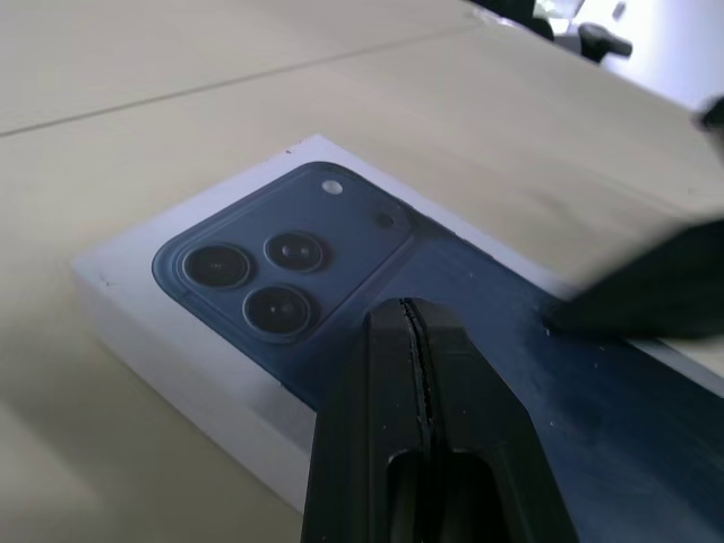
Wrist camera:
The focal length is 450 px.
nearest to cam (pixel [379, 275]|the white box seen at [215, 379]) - the white box seen at [215, 379]
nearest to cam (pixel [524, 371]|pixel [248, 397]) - pixel [248, 397]
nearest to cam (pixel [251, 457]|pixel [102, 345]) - pixel [251, 457]
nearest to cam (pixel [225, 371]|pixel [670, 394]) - pixel [225, 371]
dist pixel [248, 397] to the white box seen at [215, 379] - 0.3in
